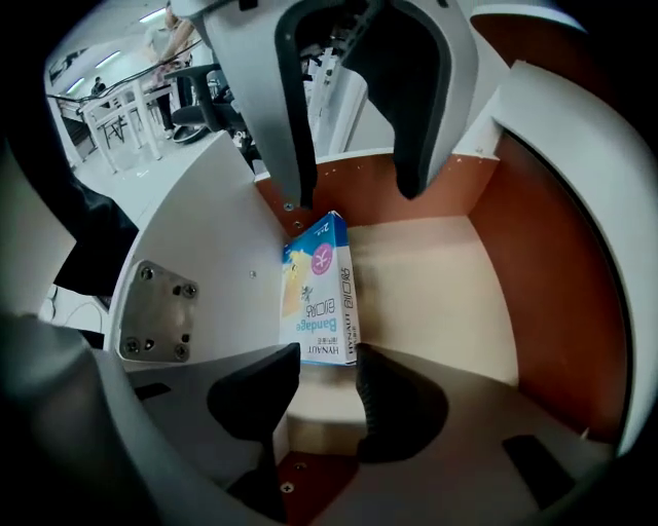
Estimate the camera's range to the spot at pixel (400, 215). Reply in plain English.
Roughly 16 centimetres from the viewpoint.

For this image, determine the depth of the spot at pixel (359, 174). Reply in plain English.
About 13 centimetres.

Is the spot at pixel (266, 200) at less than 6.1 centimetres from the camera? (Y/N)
N

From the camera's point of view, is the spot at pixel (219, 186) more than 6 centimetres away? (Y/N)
Y

